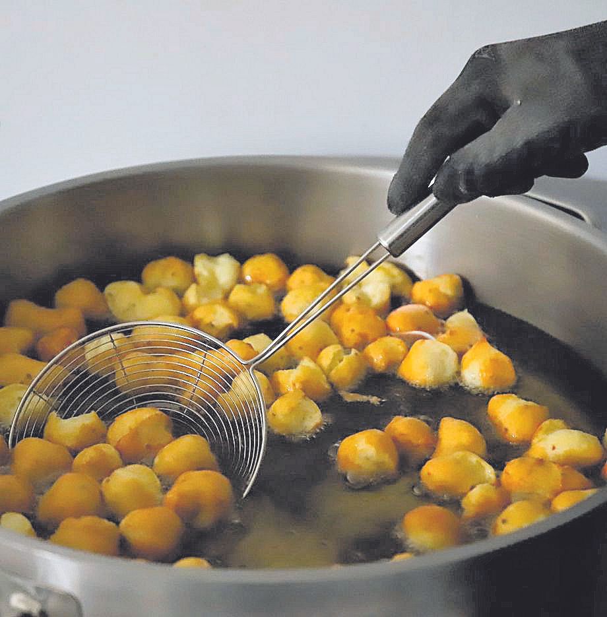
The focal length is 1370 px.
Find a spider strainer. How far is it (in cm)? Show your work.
Pixel: (190, 370)
Edge pixels: (8, 443), (450, 208)
Apparent span = sqrt((450 - 8)**2 + (443 - 208)**2) = 501 px
Actual span ~ 28.0 cm
Distance = focal length * actual span / apparent span = 1370 * 28.0 / 501 = 76.6 cm
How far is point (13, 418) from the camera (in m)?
0.723
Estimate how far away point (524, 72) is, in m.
0.636
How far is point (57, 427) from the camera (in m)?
0.720
